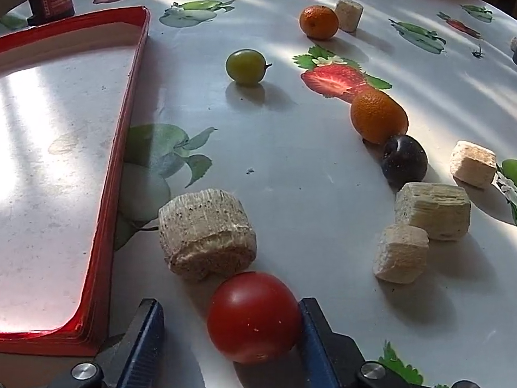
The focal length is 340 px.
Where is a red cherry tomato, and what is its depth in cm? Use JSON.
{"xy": [254, 320], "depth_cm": 10.0}
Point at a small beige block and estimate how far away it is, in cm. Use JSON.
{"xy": [400, 261], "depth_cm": 12.0}
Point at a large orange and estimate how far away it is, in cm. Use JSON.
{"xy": [379, 119], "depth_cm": 16.5}
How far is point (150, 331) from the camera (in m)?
0.103
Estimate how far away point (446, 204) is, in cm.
12.9
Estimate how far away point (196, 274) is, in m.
0.128
